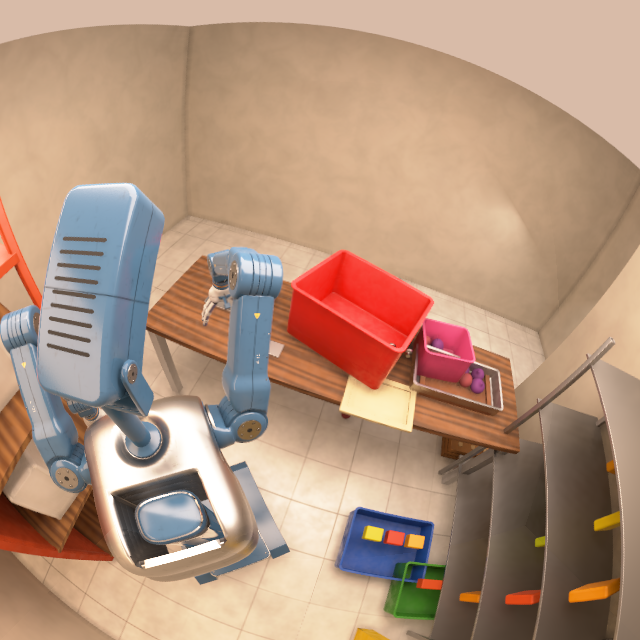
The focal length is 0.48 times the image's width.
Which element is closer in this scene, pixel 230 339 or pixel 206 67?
pixel 230 339

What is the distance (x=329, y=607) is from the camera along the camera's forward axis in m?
1.165

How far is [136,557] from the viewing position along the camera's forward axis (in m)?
0.357

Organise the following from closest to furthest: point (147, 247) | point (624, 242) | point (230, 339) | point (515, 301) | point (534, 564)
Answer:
point (147, 247) → point (230, 339) → point (534, 564) → point (624, 242) → point (515, 301)

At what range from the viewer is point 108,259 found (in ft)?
0.939

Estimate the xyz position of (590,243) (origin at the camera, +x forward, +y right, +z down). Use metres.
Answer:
(2.202, 2.809, -0.794)

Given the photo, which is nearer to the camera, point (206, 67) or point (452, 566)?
point (452, 566)

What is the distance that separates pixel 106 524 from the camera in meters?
0.362

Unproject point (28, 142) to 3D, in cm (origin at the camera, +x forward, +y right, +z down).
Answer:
(109.3, -194.1, -118.2)

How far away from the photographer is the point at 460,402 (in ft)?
4.450

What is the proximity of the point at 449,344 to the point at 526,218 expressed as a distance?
1.854m

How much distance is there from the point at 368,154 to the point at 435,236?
1047mm

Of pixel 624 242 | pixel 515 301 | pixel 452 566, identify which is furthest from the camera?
pixel 515 301

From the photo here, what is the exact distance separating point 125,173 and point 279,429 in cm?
259.4

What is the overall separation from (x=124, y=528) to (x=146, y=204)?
0.547 metres

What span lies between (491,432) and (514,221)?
2148 mm

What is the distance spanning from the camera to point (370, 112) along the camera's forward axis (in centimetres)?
219.0

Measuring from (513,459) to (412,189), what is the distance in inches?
93.13

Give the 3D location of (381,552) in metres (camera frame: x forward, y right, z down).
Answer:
(1.430, 0.370, 1.398)

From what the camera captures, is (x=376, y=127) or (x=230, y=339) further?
(x=376, y=127)

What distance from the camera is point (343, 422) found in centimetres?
202.9

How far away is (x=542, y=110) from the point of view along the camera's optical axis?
163.6 cm

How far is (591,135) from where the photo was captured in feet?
5.095
